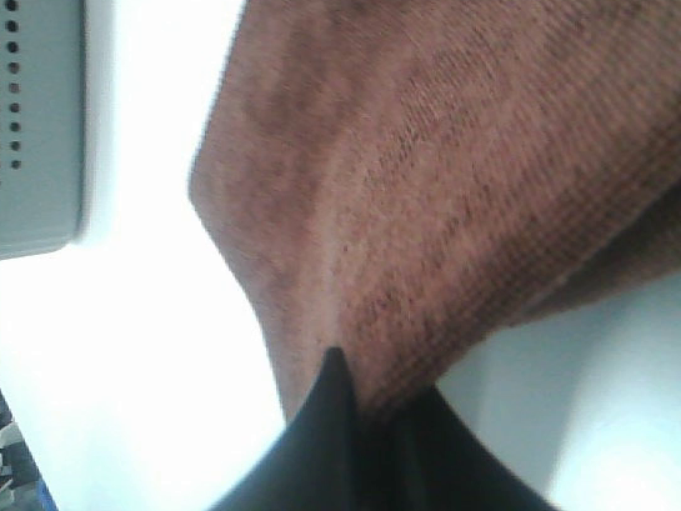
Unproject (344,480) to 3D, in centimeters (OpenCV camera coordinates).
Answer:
(0.0, 2.7, 7.6)

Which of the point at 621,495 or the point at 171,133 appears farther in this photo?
the point at 171,133

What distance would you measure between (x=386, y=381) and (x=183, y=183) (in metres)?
0.208

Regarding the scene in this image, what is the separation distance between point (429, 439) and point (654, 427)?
73 mm

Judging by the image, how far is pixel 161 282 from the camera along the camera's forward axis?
0.310 metres

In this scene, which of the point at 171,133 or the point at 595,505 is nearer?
the point at 595,505

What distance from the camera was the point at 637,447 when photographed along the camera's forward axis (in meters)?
0.135

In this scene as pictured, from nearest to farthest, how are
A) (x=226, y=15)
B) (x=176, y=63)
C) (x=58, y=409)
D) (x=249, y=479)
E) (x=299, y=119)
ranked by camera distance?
(x=249, y=479) < (x=299, y=119) < (x=226, y=15) < (x=176, y=63) < (x=58, y=409)

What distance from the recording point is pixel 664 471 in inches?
5.18

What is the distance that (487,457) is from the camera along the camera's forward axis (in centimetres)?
8.0

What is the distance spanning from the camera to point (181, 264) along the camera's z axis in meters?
0.292

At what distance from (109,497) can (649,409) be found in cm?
35.6

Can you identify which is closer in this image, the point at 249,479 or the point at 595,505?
the point at 249,479

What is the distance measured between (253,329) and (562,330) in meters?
0.138

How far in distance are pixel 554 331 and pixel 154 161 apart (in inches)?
8.57

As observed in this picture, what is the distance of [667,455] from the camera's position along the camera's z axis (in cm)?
13.0

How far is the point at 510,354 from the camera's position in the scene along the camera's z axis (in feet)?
0.511

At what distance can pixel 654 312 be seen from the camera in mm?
128

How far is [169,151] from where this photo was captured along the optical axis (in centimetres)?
28.8

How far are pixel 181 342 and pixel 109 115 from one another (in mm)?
127

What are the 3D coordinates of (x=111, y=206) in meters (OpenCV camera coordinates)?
(-0.124, -0.027, 0.346)

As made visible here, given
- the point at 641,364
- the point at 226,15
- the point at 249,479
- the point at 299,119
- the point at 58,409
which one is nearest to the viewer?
the point at 249,479

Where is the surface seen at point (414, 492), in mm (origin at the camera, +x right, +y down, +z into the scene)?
(8, 27, 72)
